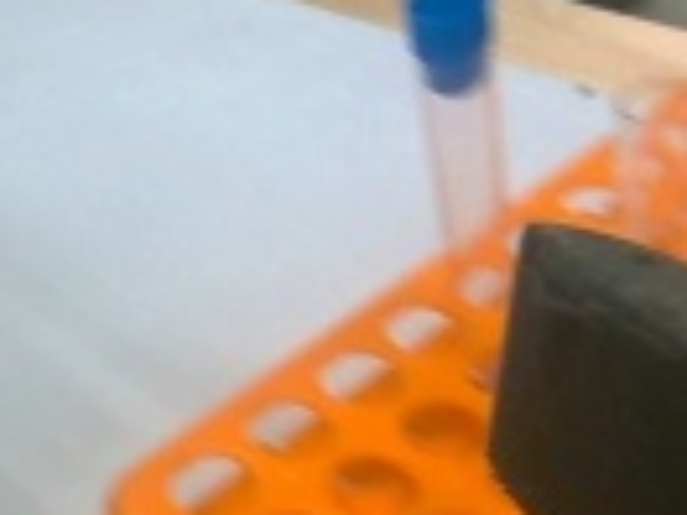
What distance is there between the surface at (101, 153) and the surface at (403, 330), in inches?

That's roughly 7.5 in.

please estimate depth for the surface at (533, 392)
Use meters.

Maybe 0.102 m.

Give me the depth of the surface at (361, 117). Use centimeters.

Roughly 45.0 cm from the viewpoint.

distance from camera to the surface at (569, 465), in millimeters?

Roughly 98 mm from the viewpoint.

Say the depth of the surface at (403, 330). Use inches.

Roughly 11.0 in.

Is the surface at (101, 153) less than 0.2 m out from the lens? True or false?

false

